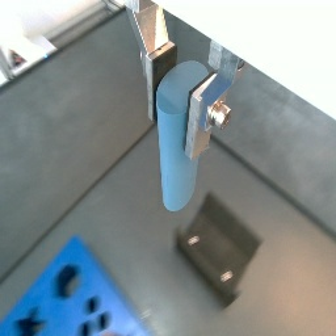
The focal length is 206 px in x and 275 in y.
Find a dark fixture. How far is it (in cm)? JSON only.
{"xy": [217, 250], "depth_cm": 39.3}
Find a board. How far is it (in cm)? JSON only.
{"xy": [58, 301], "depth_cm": 32.3}
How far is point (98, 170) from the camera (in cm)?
47.4
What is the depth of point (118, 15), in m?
0.474
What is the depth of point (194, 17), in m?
0.080
